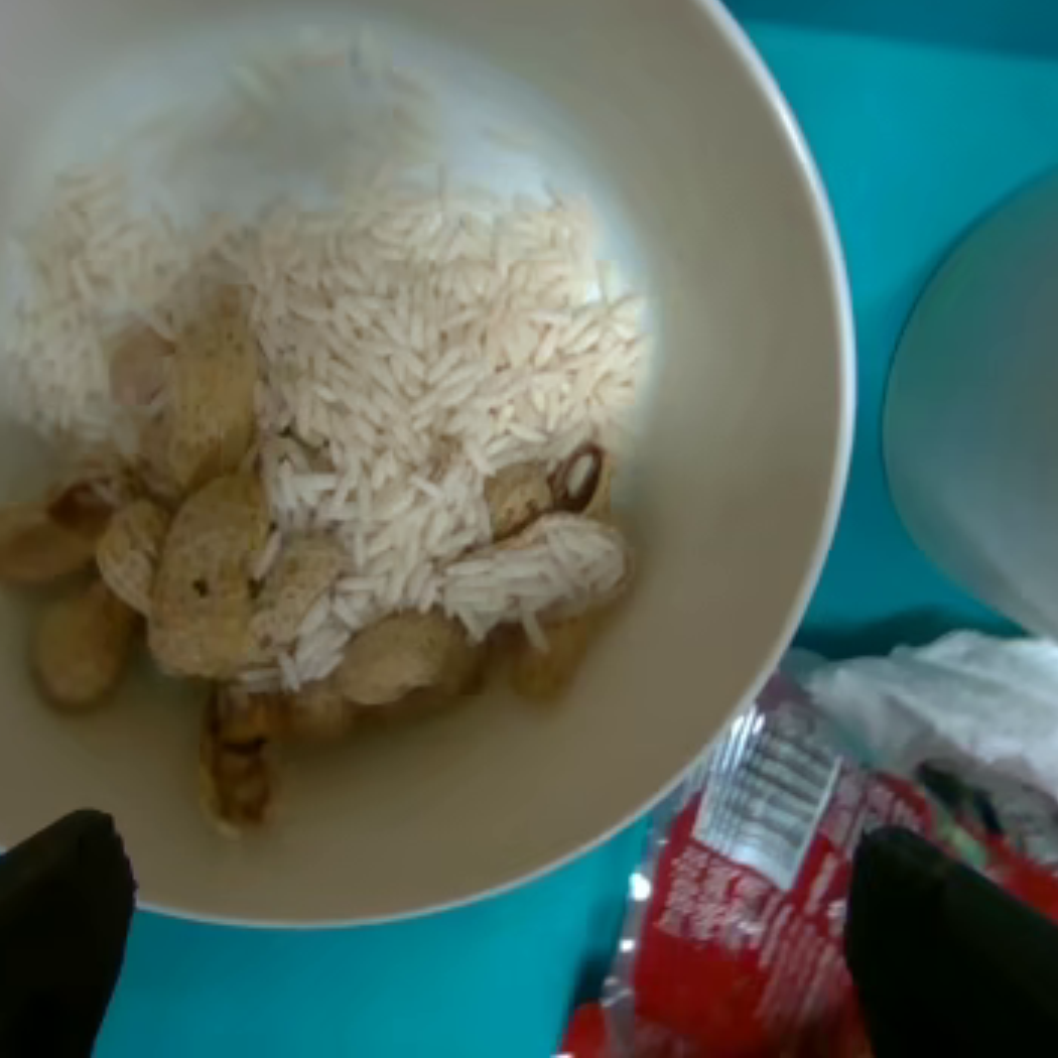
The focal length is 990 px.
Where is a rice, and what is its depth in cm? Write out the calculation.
Position in the image: (445, 315)
Edges: (151, 124), (549, 604)
Span in pixels = √((549 - 151)² + (604 - 124)²) = 624 px
Physical span ≈ 8.4 cm
Distance = focal length · physical span / span in pixels = 990 · 8.4 / 624 = 13.3 cm
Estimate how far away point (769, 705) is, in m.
0.145
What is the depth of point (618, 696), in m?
0.126
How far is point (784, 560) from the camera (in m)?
0.111
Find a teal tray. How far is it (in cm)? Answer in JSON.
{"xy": [962, 77], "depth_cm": 13.9}
